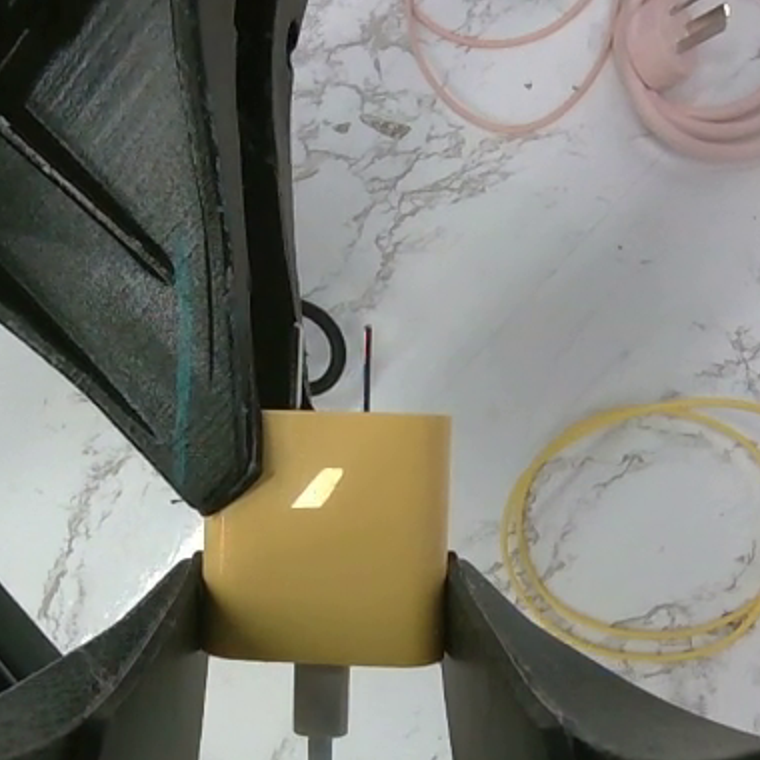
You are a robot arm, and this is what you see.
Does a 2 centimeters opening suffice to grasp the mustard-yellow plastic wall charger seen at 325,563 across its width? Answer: no
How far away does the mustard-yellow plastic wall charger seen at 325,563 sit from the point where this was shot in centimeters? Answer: The mustard-yellow plastic wall charger seen at 325,563 sits 12.7 centimeters from the camera.
